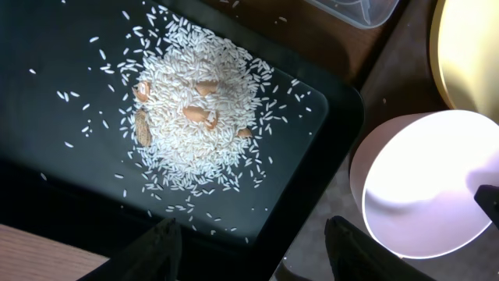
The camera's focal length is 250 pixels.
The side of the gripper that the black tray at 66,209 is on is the left.
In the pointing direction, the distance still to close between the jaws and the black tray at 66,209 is 81 millimeters.
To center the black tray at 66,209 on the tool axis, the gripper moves 144 millimeters to the left and 62 millimeters down.
